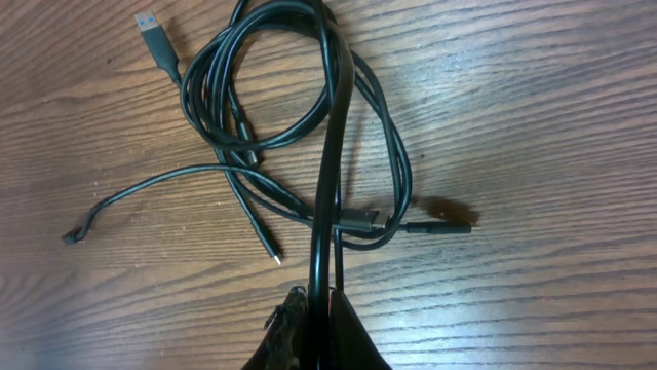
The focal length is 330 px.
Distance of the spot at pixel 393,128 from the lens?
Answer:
Around 18.9cm.
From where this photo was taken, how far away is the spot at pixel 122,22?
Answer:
I'd say 25.3cm.
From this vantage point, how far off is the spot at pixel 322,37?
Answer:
Somewhere near 17.5cm.
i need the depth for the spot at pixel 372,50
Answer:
I'd say 19.7cm.
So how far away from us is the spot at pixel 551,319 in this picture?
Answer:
The spot at pixel 551,319 sits about 18.9cm away.
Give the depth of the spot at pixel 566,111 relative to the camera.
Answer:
17.0cm or so.
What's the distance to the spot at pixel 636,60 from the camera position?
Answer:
Approximately 15.8cm.
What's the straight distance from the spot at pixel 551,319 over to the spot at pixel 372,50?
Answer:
18.7cm
